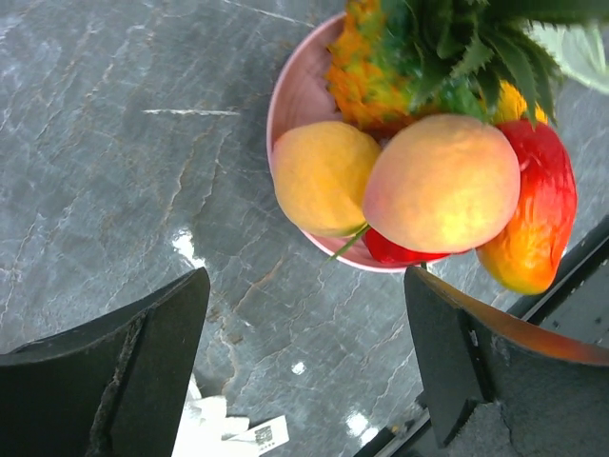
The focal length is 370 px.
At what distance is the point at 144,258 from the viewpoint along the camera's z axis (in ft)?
0.910

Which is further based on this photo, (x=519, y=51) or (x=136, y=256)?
(x=136, y=256)

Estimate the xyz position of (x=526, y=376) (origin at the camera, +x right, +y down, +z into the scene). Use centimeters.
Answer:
(3.9, 2.6, 6.6)

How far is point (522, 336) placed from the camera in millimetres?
80

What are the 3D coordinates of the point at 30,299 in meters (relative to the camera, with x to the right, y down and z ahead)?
(-0.200, 0.050, 0.264)

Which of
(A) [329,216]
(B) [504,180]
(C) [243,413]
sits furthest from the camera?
(C) [243,413]

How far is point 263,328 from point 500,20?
0.254m

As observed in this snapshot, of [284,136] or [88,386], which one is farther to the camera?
[284,136]

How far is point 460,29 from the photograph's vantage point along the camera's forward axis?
0.157 m

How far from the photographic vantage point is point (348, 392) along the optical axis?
327 millimetres

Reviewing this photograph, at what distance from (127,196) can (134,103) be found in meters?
0.067

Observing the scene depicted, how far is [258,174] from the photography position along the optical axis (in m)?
0.288

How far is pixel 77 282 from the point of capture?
0.269 metres

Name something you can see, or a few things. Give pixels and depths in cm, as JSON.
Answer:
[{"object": "plate", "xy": [285, 90], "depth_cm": 26.6}]

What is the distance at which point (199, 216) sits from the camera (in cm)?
28.2

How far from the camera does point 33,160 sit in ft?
0.835

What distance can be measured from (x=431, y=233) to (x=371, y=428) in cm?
23.8

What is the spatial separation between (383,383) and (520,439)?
282mm
